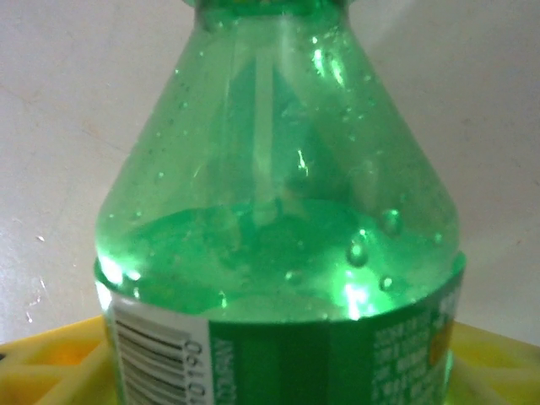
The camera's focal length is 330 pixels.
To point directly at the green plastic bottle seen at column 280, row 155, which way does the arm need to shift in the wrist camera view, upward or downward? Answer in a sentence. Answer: In the camera picture, the vertical way to aim at the green plastic bottle seen at column 280, row 155 is up.
